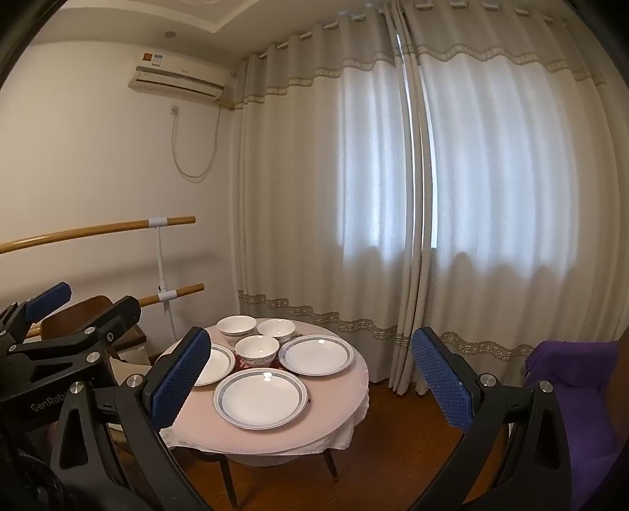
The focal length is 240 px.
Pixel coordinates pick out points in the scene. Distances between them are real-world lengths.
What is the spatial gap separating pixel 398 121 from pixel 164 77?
1.742m

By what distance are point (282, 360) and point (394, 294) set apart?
89.3 cm

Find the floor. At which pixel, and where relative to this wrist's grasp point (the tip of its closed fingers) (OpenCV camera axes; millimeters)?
[392, 440], offset (420, 893, 812)

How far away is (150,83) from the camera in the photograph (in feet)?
3.848

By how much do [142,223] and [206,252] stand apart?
78.5 cm

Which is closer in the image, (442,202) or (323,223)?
(442,202)

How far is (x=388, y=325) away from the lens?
1.335 m

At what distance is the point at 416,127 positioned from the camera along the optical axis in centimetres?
104.9

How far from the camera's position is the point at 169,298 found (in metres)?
1.324

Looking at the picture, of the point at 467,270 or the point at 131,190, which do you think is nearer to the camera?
the point at 467,270

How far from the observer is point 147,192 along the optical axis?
4.766 ft

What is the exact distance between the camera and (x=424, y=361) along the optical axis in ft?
0.326

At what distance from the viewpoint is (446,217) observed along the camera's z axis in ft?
3.573

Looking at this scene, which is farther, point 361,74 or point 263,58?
point 263,58

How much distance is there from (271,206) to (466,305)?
4.678 feet

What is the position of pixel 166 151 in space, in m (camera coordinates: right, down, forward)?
(-1.136, -0.845, 1.528)

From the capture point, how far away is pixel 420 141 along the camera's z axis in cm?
105.9

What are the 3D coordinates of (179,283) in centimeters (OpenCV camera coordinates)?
(-103.7, 19.0, 171.1)
